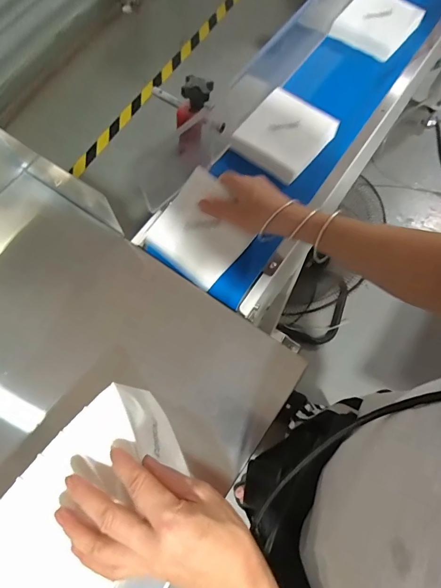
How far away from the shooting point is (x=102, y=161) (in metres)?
1.712

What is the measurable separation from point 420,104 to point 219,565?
1855 mm

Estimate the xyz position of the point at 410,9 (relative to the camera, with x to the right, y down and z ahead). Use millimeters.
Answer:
(331, -497, 654)

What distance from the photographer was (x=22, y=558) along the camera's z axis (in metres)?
0.319

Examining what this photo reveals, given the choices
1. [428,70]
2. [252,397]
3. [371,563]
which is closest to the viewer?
[371,563]

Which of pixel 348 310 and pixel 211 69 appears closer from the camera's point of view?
pixel 348 310

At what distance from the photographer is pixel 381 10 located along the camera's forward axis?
66.1 centimetres

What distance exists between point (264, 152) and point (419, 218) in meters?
1.185

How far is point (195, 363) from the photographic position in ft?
1.520

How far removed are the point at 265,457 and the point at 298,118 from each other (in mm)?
487

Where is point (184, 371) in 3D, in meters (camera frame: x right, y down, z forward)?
(-0.044, 0.095, 0.461)

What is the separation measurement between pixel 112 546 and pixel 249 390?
0.747 ft

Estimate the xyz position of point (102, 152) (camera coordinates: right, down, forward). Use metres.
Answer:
(-0.535, -0.643, 1.705)

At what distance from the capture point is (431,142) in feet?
5.290

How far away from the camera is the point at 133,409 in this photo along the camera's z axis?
356mm

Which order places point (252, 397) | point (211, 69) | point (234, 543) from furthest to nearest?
point (211, 69) > point (252, 397) > point (234, 543)

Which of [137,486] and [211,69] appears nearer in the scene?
[137,486]

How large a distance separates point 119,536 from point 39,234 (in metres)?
0.548

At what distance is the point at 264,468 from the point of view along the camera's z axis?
451 mm

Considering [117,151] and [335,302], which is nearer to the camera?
[335,302]

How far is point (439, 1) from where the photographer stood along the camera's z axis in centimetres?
80.5

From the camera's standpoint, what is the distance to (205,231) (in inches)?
19.62

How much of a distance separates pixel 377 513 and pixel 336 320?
1.170m
